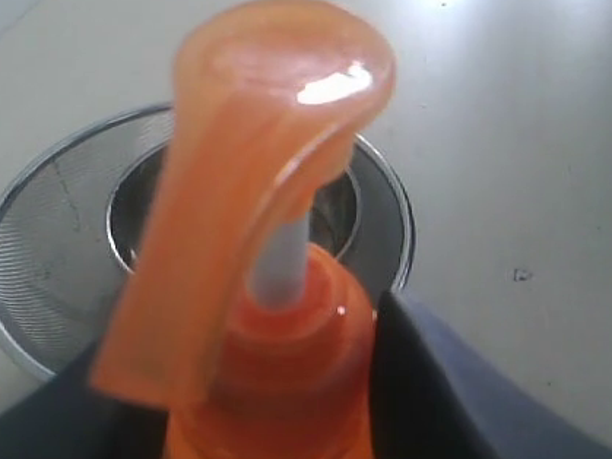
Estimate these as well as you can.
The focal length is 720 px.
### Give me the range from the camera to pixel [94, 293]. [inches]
The depth is 16.3 in.

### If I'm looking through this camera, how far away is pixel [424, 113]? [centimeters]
I'd say 55.7 cm.

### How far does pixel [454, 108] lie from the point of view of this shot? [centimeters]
The camera is 56.0 cm from pixel [454, 108].

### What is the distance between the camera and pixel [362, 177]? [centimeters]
The camera is 39.1 cm from pixel [362, 177].

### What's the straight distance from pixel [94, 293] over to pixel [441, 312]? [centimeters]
Around 20.1 cm, point to point.

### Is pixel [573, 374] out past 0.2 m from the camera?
Yes.

